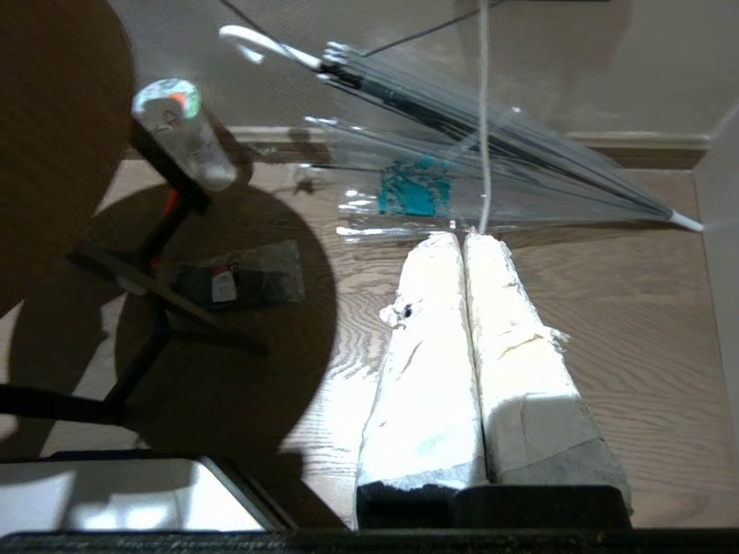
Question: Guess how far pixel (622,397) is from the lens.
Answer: Its depth is about 68.2 cm.

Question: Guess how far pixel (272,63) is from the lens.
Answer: Its depth is about 67.3 cm.

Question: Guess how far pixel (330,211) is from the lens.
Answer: Its depth is about 83.8 cm.

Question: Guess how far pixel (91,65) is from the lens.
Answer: Its depth is about 34.1 cm.

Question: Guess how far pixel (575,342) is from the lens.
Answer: Its depth is about 72.0 cm.

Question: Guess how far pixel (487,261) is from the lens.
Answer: Its depth is about 10.0 cm.

